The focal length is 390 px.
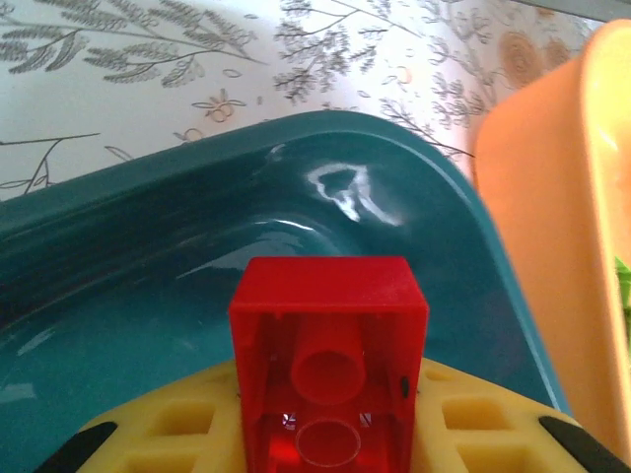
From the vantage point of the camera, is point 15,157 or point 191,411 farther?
point 15,157

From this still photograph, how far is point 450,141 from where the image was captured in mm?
198

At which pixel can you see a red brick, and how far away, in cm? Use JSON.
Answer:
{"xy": [328, 334], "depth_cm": 6.6}

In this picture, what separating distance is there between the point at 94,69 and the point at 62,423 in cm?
11.2

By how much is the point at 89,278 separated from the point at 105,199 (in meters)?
0.059

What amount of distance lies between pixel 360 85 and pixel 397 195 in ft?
0.274

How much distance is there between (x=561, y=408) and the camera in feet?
0.372

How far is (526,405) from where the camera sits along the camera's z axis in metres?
0.065

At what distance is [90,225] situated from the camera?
75 mm

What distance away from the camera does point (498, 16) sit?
0.749 ft

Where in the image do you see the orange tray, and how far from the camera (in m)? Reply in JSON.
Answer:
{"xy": [551, 197], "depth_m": 0.150}

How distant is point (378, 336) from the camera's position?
0.069 m

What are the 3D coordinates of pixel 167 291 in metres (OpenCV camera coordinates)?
(-0.050, 0.018, 0.126)

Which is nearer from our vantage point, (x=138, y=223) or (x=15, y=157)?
(x=138, y=223)

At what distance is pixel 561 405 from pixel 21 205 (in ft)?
0.468

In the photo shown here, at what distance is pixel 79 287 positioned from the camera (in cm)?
11.3

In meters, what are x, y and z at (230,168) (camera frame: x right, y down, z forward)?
(-0.019, -0.015, 0.083)

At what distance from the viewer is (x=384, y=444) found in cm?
7.3

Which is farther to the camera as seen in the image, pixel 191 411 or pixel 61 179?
pixel 61 179
